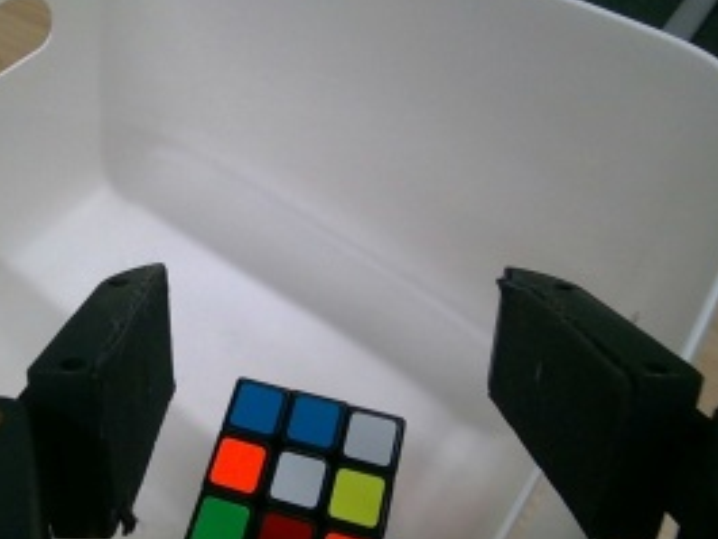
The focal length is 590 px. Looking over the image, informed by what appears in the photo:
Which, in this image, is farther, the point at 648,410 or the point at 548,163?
the point at 548,163

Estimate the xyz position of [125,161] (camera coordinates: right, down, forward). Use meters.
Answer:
(-0.127, -0.059, 0.308)

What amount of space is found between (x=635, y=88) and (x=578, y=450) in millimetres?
130

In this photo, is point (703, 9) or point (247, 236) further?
point (703, 9)

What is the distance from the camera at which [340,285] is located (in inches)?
11.12

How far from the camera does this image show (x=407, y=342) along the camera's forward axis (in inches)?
10.61

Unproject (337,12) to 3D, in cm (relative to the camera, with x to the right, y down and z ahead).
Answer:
(-0.9, -9.4, 21.8)

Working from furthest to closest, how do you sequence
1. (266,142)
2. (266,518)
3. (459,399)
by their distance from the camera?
(266,142), (459,399), (266,518)

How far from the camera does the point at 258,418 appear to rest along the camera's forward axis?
0.612ft

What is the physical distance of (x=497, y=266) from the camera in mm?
254

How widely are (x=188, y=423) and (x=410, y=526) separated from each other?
9.8cm

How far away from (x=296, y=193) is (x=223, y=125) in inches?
2.01

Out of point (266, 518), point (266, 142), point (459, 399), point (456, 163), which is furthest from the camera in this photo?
point (266, 142)

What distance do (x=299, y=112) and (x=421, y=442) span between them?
0.152 meters

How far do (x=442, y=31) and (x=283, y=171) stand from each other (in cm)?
12.1

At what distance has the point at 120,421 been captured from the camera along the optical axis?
7.1 cm

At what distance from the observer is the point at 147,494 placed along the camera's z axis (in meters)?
0.223

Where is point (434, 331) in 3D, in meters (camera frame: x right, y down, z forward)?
(0.033, 0.028, 0.273)

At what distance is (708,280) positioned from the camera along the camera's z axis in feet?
0.417

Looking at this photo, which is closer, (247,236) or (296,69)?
(296,69)

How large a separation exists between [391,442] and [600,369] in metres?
0.120

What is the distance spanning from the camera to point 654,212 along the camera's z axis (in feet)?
0.611

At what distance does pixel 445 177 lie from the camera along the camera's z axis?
24.0 cm
